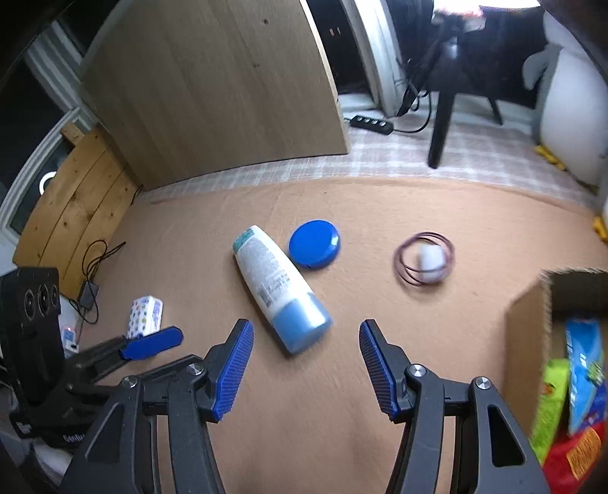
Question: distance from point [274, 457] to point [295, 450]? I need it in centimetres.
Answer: 2.1 cm

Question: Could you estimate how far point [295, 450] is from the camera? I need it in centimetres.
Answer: 14.7 cm

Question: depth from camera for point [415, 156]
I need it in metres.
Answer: 0.244 m

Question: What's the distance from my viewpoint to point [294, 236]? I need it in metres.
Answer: 0.232 m

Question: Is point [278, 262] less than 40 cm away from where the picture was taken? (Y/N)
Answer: Y

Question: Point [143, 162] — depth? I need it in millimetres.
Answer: 430 mm

